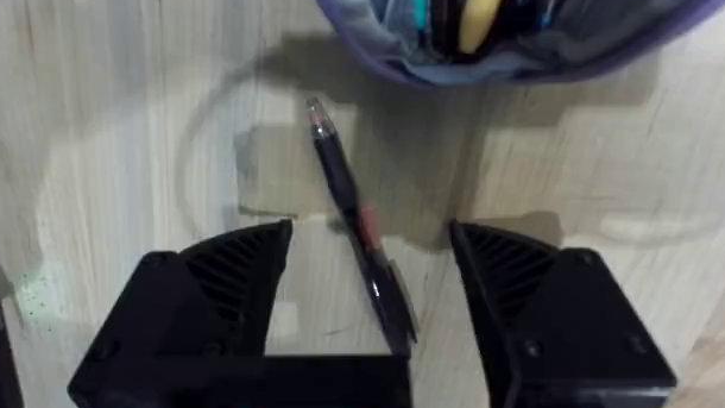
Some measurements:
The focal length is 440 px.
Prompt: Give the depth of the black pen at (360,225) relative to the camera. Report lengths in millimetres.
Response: 210 millimetres.

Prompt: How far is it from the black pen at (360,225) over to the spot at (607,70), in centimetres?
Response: Just about 12.9 centimetres.

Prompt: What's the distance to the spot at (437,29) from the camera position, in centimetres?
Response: Roughly 15.4 centimetres from the viewpoint.

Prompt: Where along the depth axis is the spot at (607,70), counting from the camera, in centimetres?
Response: The depth is 10.6 centimetres.

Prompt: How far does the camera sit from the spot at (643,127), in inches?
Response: Around 7.1 inches.

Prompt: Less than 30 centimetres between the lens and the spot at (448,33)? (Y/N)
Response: Y

